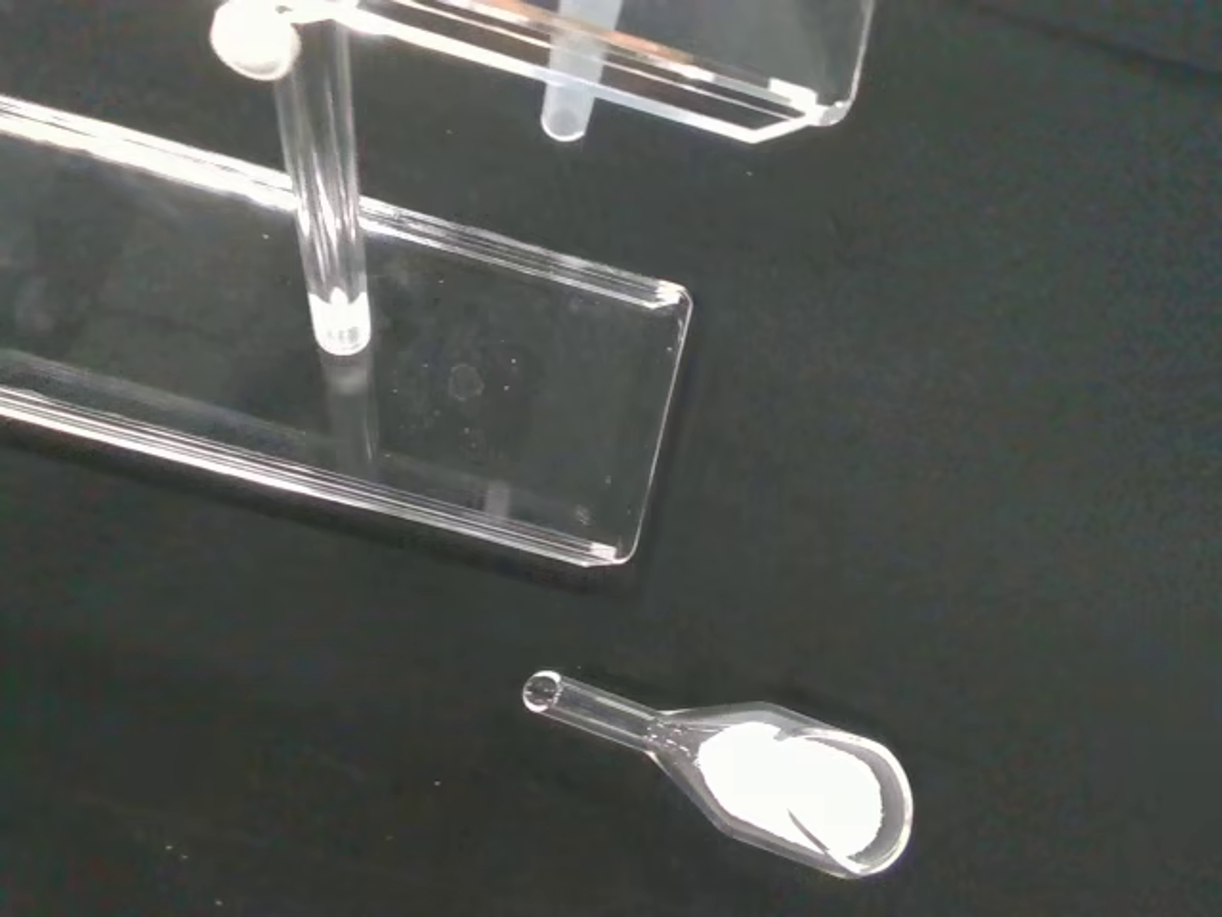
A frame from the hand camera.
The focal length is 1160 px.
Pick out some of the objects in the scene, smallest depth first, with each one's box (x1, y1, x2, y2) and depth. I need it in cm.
1. clear glass weighing funnel: [277, 0, 874, 143]; 17.2 cm
2. white powder: [697, 722, 882, 858]; 30.9 cm
3. clear glass weighing funnel: [523, 671, 913, 879]; 31.0 cm

